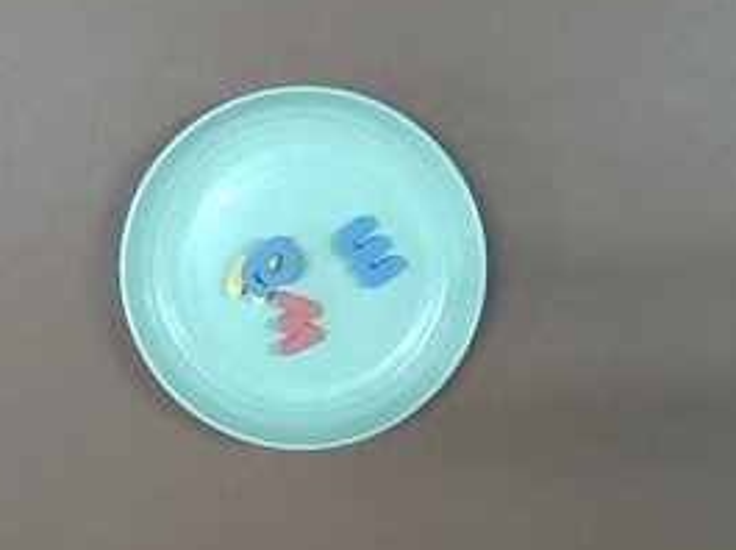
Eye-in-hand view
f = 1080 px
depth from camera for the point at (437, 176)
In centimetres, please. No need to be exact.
About 60 cm from the camera.
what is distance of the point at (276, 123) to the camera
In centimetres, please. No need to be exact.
59 cm.
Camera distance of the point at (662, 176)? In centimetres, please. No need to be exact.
Looks like 63 cm.
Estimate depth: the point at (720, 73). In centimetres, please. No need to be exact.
That's 63 cm.
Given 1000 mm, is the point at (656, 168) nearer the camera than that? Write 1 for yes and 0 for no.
1
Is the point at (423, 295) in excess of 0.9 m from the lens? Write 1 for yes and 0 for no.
0
